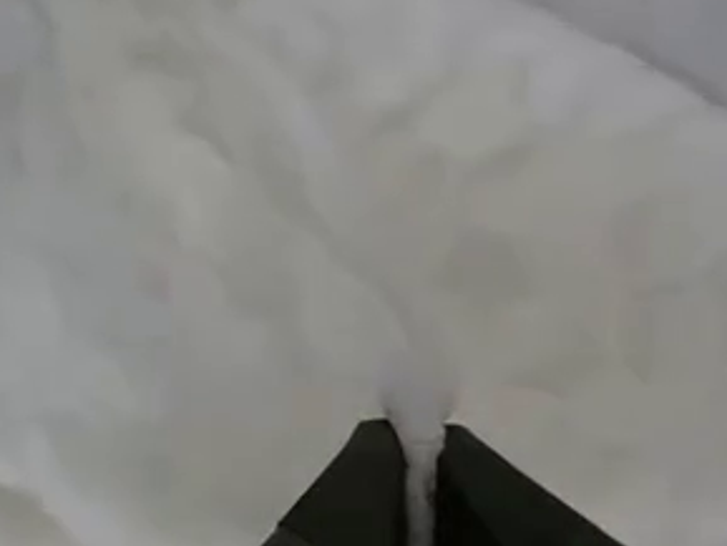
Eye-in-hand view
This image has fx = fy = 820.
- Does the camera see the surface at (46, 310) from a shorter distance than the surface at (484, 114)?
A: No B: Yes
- A
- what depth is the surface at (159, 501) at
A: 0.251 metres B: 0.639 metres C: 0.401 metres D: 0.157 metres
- D
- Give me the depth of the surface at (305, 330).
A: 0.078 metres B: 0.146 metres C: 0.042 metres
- B
